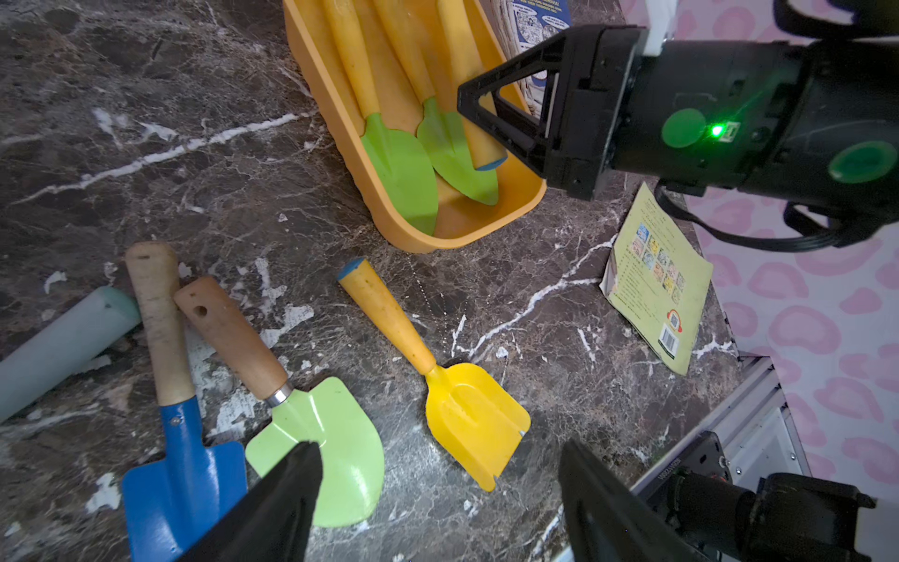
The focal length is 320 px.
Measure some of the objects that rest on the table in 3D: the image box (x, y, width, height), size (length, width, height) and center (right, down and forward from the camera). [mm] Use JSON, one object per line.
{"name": "yellow toy shovel", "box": [339, 259, 192, 233], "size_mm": [198, 64, 34], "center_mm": [-13, 64, 257]}

